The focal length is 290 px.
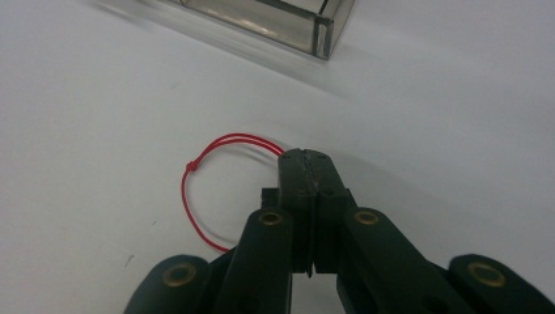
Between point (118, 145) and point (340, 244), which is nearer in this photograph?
point (340, 244)

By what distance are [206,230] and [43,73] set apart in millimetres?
120

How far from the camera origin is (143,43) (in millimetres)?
145

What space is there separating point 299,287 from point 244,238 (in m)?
0.066

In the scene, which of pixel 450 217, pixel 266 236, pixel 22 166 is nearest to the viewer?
pixel 266 236

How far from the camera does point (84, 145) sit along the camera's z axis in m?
0.138

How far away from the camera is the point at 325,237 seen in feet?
0.255

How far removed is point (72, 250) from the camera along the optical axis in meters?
0.129

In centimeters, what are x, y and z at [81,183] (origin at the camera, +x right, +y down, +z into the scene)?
(-9.3, 1.3, 13.4)

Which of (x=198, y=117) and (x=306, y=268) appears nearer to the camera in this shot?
(x=306, y=268)

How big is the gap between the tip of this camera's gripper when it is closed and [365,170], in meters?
0.032

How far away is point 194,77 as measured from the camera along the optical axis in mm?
140

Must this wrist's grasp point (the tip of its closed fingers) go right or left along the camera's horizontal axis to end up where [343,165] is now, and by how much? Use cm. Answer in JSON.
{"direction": "right", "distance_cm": 2.1}

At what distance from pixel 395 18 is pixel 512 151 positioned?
0.259 ft

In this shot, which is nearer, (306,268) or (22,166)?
(306,268)

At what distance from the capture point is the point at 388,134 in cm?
12.7

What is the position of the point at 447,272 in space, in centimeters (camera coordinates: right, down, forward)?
(3.5, 2.4, 5.9)

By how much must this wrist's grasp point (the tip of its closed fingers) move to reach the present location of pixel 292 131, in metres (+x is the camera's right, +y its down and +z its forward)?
(-0.002, -0.018, 0.018)

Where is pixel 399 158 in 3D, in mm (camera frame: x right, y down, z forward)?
(54, 1, 124)

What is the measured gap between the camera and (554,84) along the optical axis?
0.409 ft

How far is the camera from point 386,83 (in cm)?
13.1

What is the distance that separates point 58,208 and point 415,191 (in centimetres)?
16.3

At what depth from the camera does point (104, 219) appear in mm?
130

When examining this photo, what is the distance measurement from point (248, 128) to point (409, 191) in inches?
3.00

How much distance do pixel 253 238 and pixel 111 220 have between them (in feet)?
0.316

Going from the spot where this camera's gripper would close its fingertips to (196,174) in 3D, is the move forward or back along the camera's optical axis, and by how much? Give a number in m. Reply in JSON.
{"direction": "forward", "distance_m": 0.018}

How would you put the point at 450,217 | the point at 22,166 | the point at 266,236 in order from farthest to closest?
the point at 22,166
the point at 450,217
the point at 266,236
